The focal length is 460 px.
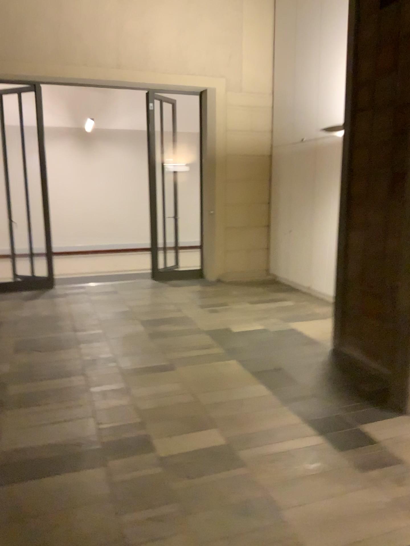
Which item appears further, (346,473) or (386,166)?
(386,166)

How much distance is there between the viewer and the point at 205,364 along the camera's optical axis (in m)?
4.08

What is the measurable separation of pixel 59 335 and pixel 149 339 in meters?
0.98

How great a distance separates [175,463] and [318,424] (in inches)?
40.2

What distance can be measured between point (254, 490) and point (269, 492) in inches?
3.1

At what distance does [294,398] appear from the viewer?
135 inches

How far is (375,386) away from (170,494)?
6.55 ft

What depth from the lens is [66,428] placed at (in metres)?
3.02

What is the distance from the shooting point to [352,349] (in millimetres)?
4246

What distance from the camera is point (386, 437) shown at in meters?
2.90

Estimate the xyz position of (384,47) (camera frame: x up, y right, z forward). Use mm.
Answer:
(1754, 1435, 3648)

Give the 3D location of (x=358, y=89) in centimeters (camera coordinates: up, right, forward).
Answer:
(155, 135, 399)

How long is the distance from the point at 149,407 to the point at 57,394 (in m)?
0.76

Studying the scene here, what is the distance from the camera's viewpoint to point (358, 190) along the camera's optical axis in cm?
403

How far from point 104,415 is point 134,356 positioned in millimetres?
1118

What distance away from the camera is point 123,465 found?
2.62m

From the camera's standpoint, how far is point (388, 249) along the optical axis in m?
3.66

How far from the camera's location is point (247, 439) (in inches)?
113

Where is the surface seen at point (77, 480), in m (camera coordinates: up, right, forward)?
(-1.15, -0.69, 2.48)
